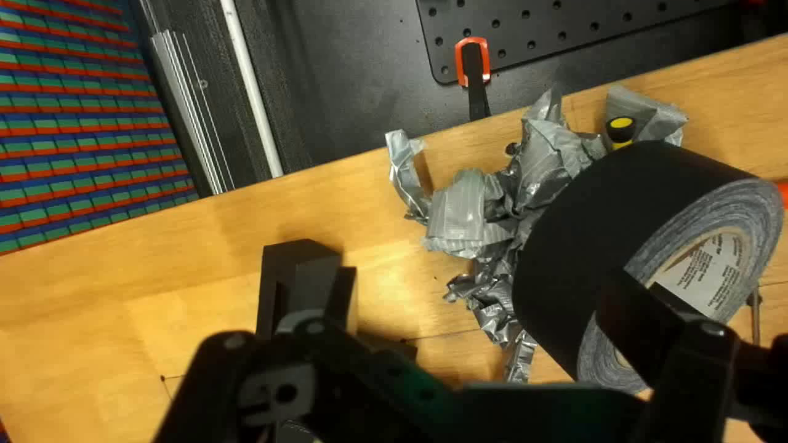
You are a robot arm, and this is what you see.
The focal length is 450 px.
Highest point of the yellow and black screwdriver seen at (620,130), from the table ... 5.7 centimetres
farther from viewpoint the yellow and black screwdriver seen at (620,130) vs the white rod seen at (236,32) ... the white rod
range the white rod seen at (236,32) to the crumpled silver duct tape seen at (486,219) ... 88.1 centimetres
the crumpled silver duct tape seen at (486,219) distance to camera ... 25.4 centimetres
